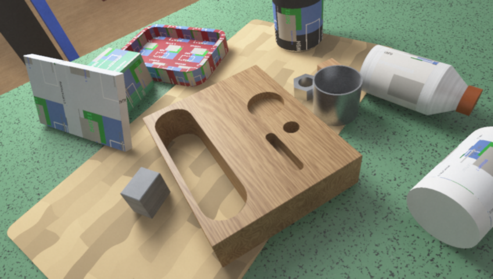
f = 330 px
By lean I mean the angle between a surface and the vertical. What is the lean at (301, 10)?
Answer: 0 deg
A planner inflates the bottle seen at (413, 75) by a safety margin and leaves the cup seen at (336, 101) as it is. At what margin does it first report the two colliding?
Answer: 6 millimeters
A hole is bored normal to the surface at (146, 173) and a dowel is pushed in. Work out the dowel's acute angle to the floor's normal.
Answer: 0 deg
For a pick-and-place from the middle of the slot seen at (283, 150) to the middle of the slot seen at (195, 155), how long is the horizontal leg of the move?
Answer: 90 millimeters
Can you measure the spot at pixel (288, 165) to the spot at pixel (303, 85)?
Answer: 172 millimeters
